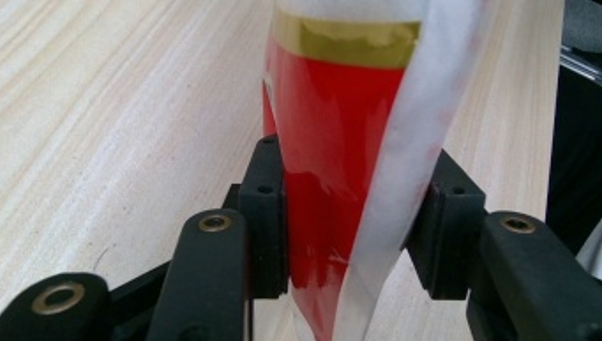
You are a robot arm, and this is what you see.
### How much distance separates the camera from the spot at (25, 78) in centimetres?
17.6

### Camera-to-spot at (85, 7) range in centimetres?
19.7

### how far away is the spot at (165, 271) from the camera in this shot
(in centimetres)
7.6

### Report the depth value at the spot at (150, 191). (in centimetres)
16.5

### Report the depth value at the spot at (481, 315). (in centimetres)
7.5

